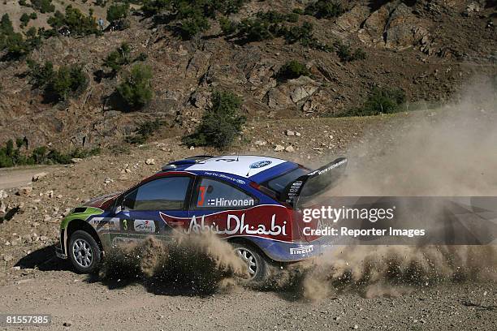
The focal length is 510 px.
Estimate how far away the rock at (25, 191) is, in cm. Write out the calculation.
Opposite edges: (16, 192), (32, 189)
Physical span ~ 37.6 cm
Apparent span = sqrt((32 - 16)**2 + (192 - 189)**2) = 16 px
Depth = focal length * physical span / apparent span = 510 * 37.6 / 16 = 1198.5 cm
